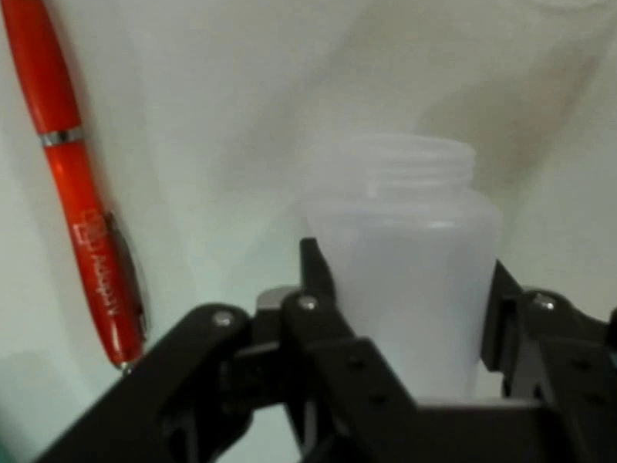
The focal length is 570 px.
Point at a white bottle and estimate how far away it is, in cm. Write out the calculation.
Pixel: (409, 280)
Edge pixels: (324, 257), (492, 274)
Span in pixels = √((492 - 324)² + (274 - 257)²) = 169 px
Physical span ≈ 4.4 cm
Distance = focal length · physical span / span in pixels = 570 · 4.4 / 169 = 14.8 cm
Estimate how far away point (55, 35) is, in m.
0.16
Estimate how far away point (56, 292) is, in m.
0.18
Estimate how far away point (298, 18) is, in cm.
16.8
